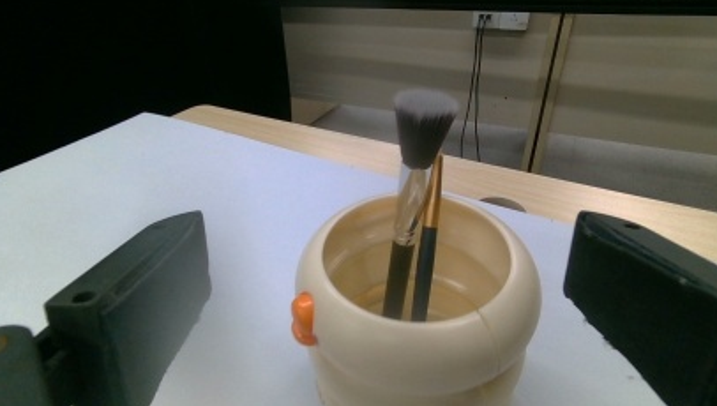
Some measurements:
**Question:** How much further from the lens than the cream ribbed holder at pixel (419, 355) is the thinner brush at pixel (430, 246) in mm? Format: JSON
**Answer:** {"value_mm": 54}

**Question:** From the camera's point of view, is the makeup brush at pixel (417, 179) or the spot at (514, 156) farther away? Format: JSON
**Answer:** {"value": "spot at (514, 156)"}

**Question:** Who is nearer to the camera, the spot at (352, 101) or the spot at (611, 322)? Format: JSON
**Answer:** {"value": "spot at (611, 322)"}

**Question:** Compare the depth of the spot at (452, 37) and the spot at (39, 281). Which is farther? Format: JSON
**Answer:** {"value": "spot at (452, 37)"}

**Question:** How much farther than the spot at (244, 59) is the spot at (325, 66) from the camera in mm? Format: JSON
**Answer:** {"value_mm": 326}

